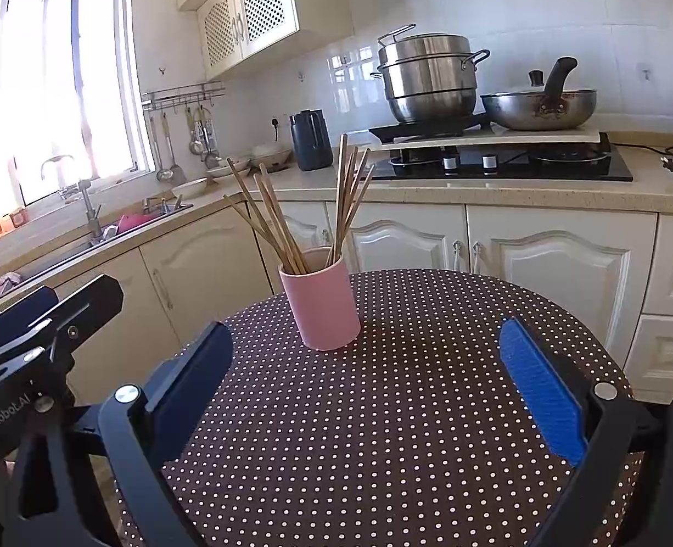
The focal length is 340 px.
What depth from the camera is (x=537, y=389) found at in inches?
3.38

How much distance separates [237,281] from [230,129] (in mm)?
921

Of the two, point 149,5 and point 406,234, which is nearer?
point 406,234

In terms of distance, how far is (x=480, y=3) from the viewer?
0.81 metres

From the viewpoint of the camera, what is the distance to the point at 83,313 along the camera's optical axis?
0.11m

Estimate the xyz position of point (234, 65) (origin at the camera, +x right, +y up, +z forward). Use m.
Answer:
(-0.496, 0.936, 1.301)

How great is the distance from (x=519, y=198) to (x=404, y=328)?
0.36 m

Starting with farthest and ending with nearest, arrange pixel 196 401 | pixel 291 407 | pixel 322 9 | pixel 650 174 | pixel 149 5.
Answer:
pixel 149 5
pixel 322 9
pixel 650 174
pixel 291 407
pixel 196 401

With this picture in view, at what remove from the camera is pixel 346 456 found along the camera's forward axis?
0.28 m

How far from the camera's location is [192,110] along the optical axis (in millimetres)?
1480

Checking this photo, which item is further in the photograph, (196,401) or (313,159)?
(313,159)

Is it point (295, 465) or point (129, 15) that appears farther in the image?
point (129, 15)

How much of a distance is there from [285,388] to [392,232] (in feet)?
1.79

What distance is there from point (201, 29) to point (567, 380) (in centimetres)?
197.7

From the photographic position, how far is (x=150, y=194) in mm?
1414

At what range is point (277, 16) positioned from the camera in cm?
101.7

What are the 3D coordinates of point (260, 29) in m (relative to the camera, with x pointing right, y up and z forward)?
(-0.340, 0.979, 1.103)

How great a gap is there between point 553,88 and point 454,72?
0.32 m

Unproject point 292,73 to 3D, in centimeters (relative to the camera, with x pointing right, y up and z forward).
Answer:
(-24.5, 100.2, 149.9)

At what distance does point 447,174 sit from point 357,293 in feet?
1.33

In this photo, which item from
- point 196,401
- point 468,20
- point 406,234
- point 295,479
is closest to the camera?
point 196,401

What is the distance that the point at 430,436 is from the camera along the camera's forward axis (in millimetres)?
276

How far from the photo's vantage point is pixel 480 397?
300 millimetres
